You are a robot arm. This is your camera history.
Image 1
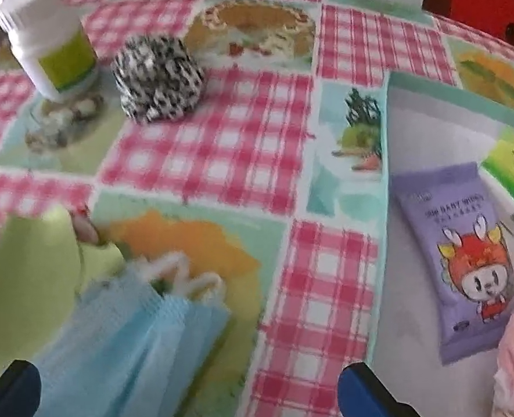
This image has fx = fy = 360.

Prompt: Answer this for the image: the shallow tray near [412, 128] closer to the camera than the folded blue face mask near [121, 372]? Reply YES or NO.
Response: NO

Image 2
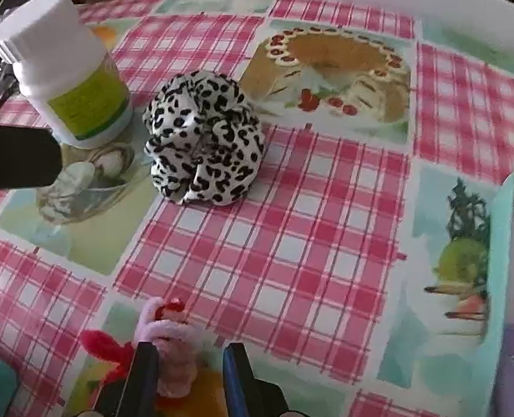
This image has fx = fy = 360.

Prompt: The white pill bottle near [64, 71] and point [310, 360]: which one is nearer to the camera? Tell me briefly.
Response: Point [310, 360], it seems.

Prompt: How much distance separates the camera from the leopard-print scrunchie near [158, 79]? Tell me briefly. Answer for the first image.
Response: Maybe 226mm.

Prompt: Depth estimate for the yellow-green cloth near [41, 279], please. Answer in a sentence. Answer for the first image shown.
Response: The depth is 144mm.

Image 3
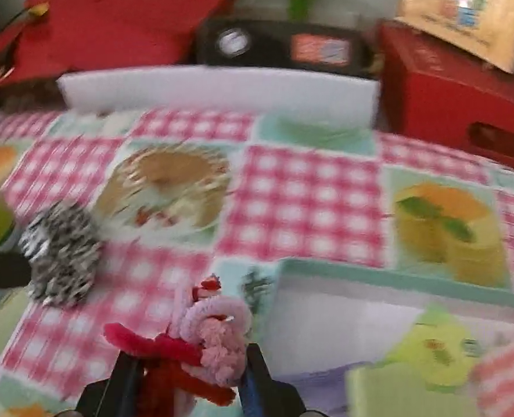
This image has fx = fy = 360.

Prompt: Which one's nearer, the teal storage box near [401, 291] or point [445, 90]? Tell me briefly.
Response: Should be the teal storage box near [401, 291].

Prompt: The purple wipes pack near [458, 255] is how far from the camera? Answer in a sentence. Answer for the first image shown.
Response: It's about 160mm away.

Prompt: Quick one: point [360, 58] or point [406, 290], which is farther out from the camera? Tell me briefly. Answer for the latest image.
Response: Point [360, 58], by depth.

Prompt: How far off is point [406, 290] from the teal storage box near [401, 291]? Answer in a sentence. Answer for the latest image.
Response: I get 4mm.

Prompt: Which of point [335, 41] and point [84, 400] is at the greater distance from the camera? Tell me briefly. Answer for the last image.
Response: Probably point [335, 41].

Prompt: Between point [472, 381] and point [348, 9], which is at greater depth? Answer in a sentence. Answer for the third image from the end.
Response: Point [348, 9] sits farther back.

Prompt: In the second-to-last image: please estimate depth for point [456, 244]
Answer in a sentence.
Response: It's 155mm away.

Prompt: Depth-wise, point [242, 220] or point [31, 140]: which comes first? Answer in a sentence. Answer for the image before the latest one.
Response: Point [31, 140] is closest.

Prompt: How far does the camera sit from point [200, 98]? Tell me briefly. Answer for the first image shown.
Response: Depth: 248mm.

